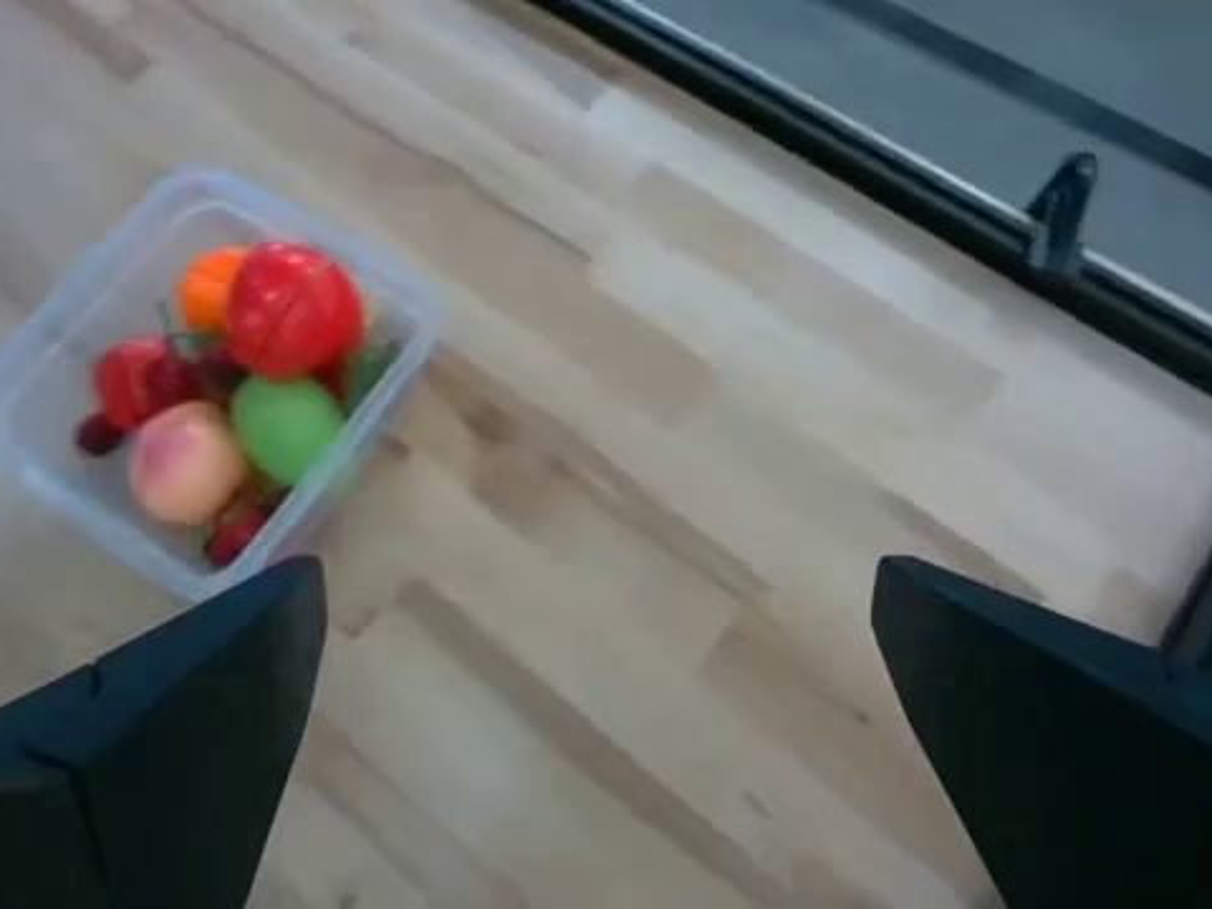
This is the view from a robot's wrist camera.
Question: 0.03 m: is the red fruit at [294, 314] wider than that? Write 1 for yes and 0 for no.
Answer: 1

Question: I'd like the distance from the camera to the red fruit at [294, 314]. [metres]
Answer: 0.355 m

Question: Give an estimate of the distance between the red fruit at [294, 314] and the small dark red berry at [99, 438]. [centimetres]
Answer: 13.6 cm

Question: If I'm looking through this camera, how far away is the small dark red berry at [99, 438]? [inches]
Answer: 16.1 in

